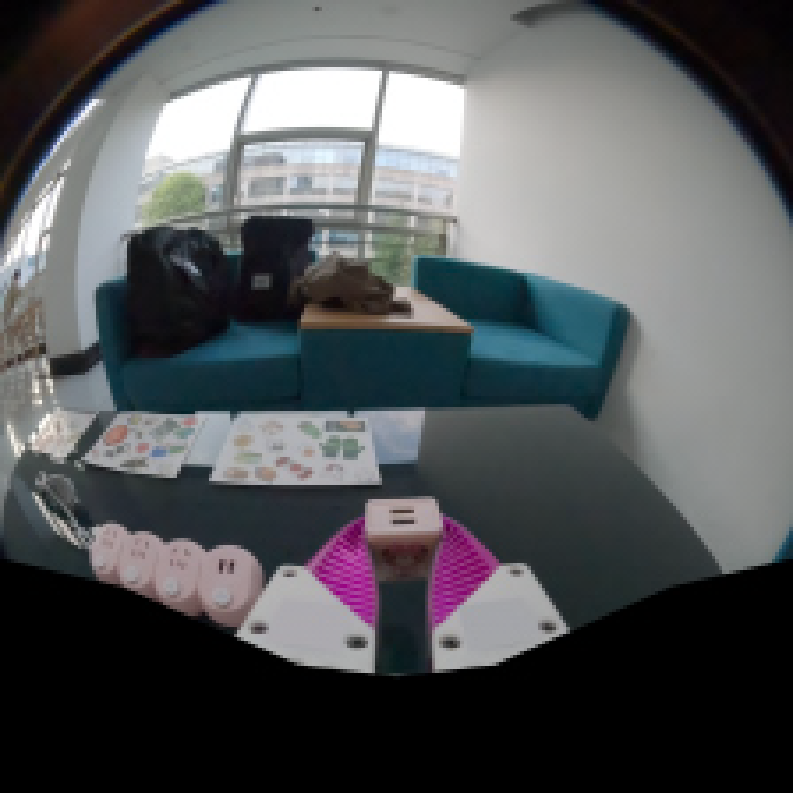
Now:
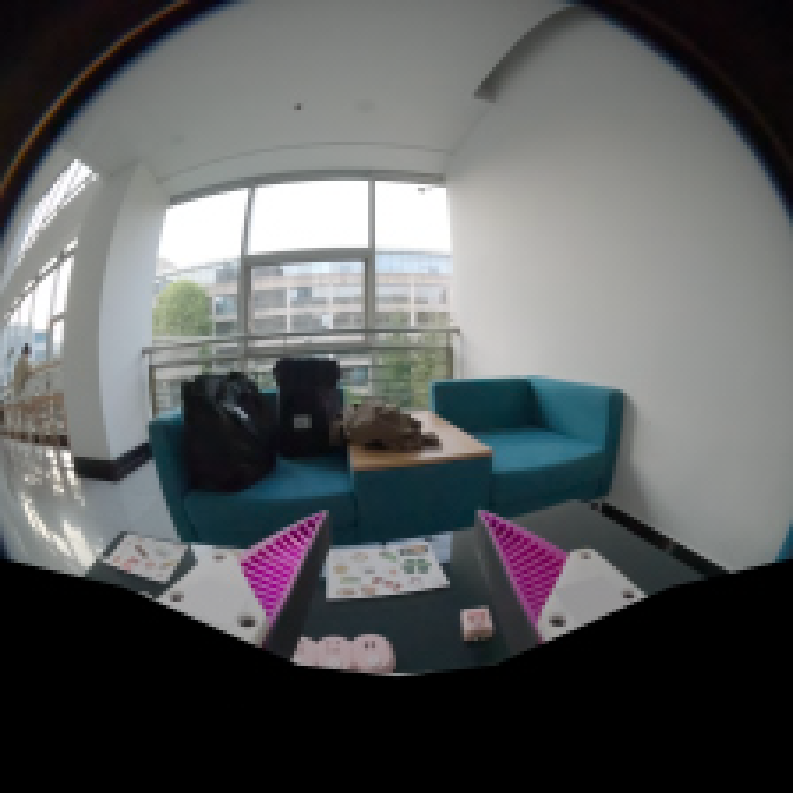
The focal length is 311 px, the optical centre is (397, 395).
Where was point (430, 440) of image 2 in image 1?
[400, 306]
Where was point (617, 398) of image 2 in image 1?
[622, 314]
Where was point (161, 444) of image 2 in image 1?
[104, 308]
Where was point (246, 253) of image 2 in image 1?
[239, 131]
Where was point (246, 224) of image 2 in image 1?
[243, 107]
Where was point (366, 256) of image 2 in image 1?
[367, 136]
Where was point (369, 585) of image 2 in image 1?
[270, 468]
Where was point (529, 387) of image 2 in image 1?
[524, 283]
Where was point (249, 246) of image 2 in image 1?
[244, 125]
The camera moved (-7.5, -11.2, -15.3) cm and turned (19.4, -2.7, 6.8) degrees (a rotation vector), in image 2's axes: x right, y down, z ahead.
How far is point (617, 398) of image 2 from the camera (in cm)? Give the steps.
Same point in image 1: (622, 314)
Lens distortion: too large to triangulate
Depth by eye ≈ 110.6 cm
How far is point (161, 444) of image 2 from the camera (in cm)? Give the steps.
Same point in image 1: (104, 308)
Lens distortion: too large to triangulate
Depth by eye ≈ 78.0 cm
